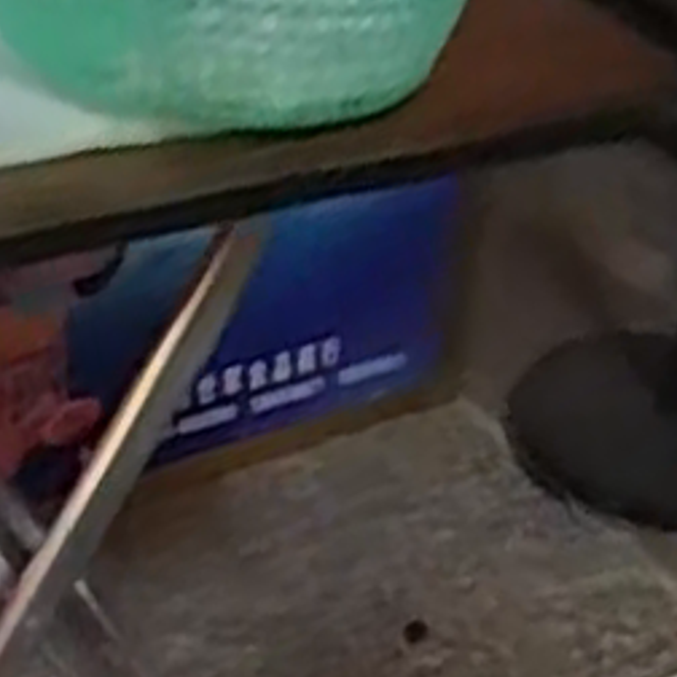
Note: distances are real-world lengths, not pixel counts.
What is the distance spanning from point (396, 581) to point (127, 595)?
0.258 m

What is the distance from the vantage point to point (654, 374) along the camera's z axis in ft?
5.848

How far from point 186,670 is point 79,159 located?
971 millimetres

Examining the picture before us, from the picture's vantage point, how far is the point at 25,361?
150.2cm

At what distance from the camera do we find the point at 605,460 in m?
1.792

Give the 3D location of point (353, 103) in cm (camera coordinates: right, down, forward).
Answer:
(0.5, -9.3, 72.3)

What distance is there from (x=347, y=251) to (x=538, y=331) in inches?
9.33

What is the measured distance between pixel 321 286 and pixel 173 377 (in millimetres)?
822

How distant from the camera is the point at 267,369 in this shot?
1666mm

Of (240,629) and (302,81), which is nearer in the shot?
(302,81)

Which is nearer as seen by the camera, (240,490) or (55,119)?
(55,119)

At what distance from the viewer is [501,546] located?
5.505 feet

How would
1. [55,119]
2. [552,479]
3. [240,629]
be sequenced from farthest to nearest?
[552,479], [240,629], [55,119]

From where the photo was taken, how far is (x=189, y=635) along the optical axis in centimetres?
159.9

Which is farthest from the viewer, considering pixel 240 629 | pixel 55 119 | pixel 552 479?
pixel 552 479

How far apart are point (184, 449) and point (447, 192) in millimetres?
341

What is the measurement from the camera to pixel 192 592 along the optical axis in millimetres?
1605

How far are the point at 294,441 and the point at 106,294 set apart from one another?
0.292 m

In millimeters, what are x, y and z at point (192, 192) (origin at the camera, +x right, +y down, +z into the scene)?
(-56, -55, 679)

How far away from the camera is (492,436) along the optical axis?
1.799 metres

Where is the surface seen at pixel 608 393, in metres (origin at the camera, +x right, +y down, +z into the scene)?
(0.265, 0.056, 1.780)

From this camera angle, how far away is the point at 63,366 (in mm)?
1532

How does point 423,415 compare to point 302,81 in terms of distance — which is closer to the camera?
point 302,81
